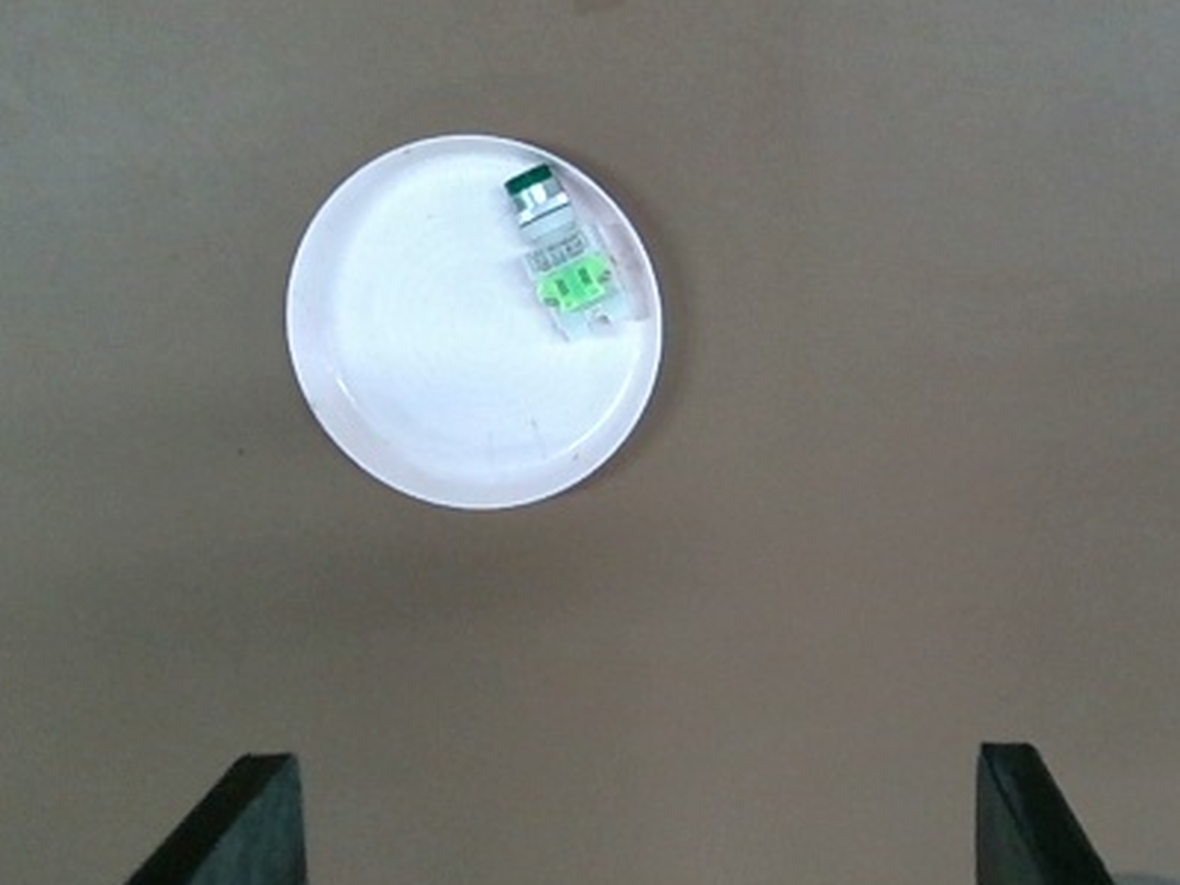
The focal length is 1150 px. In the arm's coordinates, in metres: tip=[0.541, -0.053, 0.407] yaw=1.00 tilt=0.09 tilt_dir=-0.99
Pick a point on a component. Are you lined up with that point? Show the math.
Component: pixel (553, 249)
Where the gripper would land: (728, 326)
Gap right in the image ≈ -0.082 m
Gap up in the image ≈ 0.042 m
Image right, in the arm's axes = (cos(yaw), sin(yaw)) = (cos(1.00), sin(1.00)) = (0.540, 0.841)
Image up, in the arm's axes = (-sin(yaw), cos(yaw)) = (-0.841, 0.540)
Move = gap right × image right + gap up × image up = -0.082 × (0.540, 0.841) + 0.042 × (-0.841, 0.540) = (-0.080, -0.046) m
New position = tip + move = (0.541, -0.053) + (-0.080, -0.046) = (0.461, -0.099) m
Length of the move = √((-0.080)² + (-0.046)²) = 0.092 m
Lined up (within 0.02 m)? 0.092 ≥ 0.02, so no
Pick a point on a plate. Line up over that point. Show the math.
Plate: pixel (420, 393)
Where the gripper would land: (728, 326)
Gap right in the image ≈ -0.157 m
Gap up in the image ≈ -0.031 m
Image right, in the arm's axes = (cos(yaw), sin(yaw)) = (cos(1.00), sin(1.00)) = (0.540, 0.841)
Image up, in the arm's axes = (-sin(yaw), cos(yaw)) = (-0.841, 0.540)
Move = gap right × image right + gap up × image up = -0.157 × (0.540, 0.841) + (-0.031) × (-0.841, 0.540) = (-0.059, -0.149) m
New position = tip + move = (0.541, -0.053) + (-0.059, -0.149) = (0.482, -0.202) m
Length of the move = √((-0.059)² + (-0.149)²) = 0.160 m
Lined up before the move (within 0.02 m)? 0.160 ≥ 0.02, so no
